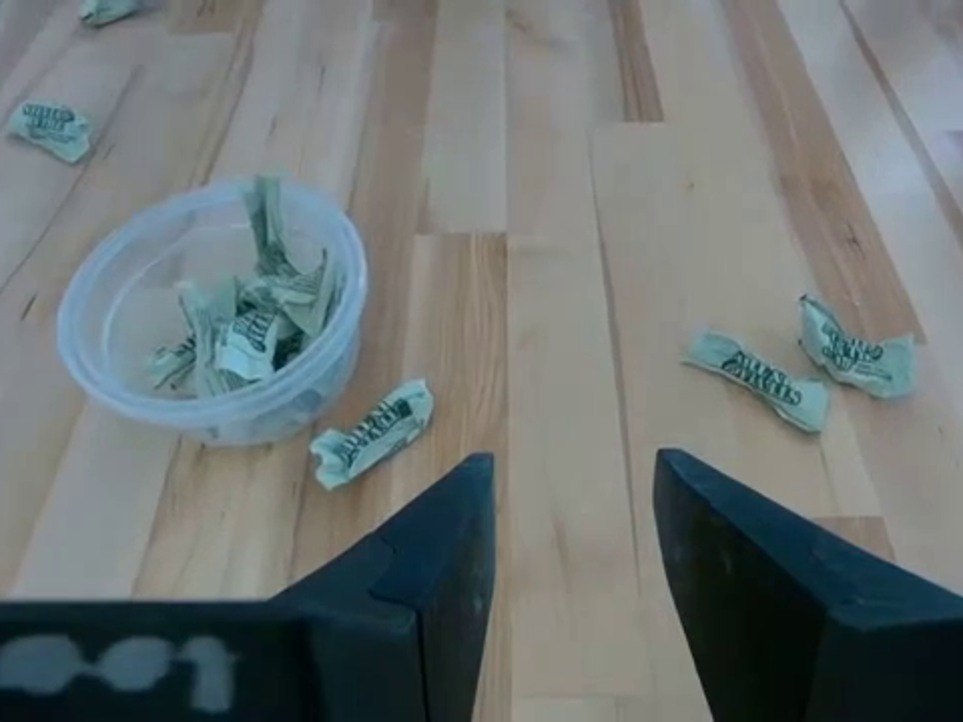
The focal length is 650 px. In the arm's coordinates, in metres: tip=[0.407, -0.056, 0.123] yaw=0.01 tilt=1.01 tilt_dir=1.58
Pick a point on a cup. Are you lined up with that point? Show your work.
Cup: at (121, 327)
Where the gripper would land if lowered vertically: (558, 665)
Offset right in the picture ≈ -0.161 m
Offset up in the picture ≈ 0.109 m
Picture right, in the arm's axes = (cos(yaw), sin(yaw)) = (cos(0.01), sin(0.01)) = (1.000, 0.010)
Picture up, in the arm's axes = (-sin(yaw), cos(yaw)) = (-0.010, 1.000)
Move = offset right · picture right + offset up · picture up = -0.161 · (1.000, 0.010) + 0.109 · (-0.010, 1.000) = (-0.162, 0.107) m
Goal = tip + move = (0.407, -0.056) + (-0.162, 0.107) = (0.245, 0.051) m
Distance to move = √((-0.162)² + 0.107²) = 0.194 m
Lined up (within 0.02 m)? 0.194 ≥ 0.02, so no
